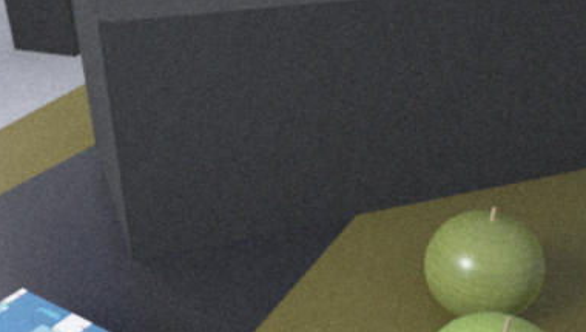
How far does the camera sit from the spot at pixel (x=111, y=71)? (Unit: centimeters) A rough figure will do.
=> 46 cm
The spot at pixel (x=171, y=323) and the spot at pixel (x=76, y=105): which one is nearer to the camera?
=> the spot at pixel (x=171, y=323)
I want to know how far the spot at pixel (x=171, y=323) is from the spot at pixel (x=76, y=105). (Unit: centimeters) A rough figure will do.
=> 47 cm
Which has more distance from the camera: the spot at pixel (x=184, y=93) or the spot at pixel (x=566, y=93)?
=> the spot at pixel (x=566, y=93)
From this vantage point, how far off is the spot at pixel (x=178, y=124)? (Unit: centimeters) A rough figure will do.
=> 49 cm
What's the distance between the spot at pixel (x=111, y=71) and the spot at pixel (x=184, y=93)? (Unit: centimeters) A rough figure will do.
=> 5 cm
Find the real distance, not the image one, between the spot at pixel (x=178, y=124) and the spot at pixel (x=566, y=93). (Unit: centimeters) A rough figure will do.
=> 37 cm
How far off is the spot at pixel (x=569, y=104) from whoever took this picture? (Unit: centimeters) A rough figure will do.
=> 64 cm
